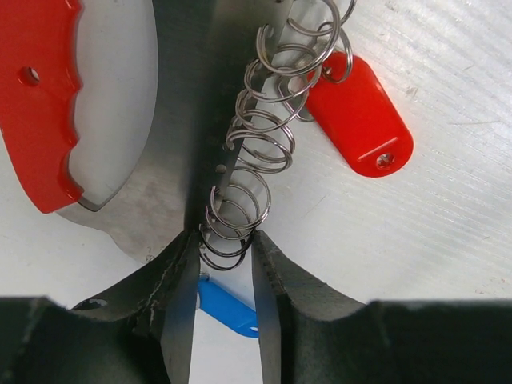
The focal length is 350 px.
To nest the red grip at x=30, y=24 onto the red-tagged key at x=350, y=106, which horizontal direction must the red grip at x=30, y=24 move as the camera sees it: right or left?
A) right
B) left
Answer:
A
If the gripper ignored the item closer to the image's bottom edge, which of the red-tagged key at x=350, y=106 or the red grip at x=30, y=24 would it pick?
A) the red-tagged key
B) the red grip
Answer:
B
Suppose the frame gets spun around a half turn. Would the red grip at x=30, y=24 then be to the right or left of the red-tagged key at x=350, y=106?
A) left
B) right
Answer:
B
